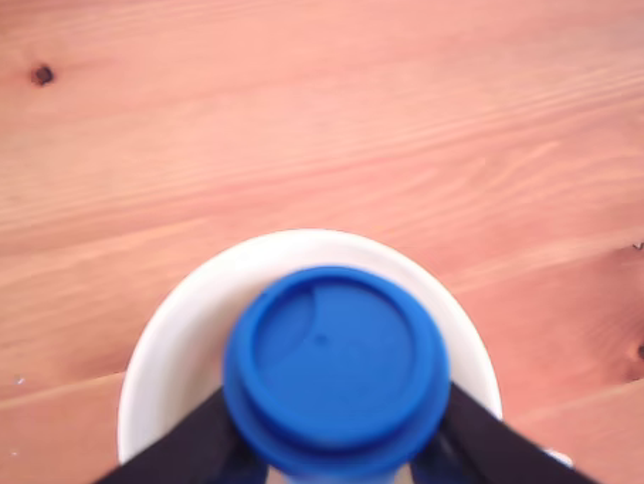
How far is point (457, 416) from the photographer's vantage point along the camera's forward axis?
9.8 cm

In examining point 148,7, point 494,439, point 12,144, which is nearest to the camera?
point 494,439

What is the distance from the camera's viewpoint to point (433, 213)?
242 mm

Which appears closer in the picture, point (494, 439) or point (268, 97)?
point (494, 439)

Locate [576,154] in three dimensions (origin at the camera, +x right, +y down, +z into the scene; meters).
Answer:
(0.100, -0.035, 0.255)

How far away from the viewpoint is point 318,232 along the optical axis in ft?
0.497

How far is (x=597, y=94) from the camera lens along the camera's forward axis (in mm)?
263

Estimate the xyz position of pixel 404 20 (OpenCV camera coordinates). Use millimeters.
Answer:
(34, -91, 264)

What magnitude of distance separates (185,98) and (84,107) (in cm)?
3.7

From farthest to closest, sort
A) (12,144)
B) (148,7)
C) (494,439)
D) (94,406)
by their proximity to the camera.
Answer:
1. (148,7)
2. (12,144)
3. (94,406)
4. (494,439)

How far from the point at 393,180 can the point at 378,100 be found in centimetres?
3.4

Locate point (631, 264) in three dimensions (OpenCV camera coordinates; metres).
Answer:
(0.116, 0.008, 0.244)

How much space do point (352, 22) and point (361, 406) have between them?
205 millimetres

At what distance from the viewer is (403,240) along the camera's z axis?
0.238 metres

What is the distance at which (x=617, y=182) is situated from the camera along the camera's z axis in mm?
253

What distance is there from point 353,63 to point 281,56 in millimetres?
29

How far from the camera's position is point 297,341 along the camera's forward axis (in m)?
0.098

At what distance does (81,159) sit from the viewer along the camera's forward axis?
0.233 metres

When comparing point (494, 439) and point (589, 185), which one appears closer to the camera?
point (494, 439)

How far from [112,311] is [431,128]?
5.43 inches

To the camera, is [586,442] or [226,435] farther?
[586,442]

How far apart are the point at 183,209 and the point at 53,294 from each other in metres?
0.053

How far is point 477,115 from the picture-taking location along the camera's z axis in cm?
25.5
